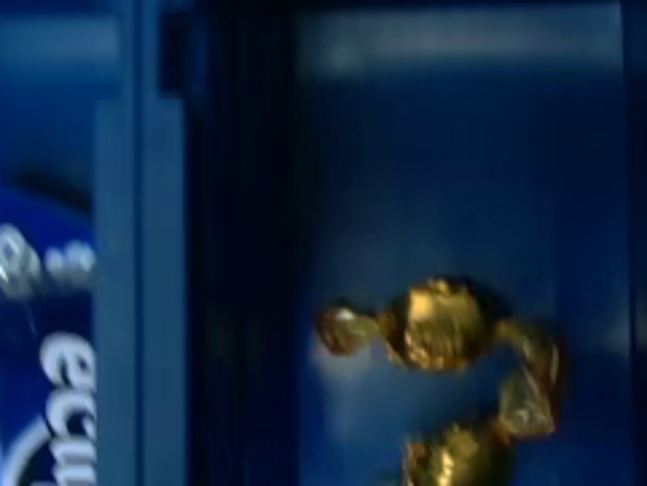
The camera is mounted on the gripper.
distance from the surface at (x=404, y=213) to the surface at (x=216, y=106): 3 inches.
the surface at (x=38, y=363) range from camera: 7 inches.
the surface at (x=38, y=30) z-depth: 9 inches.
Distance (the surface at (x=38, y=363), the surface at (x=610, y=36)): 6 inches.
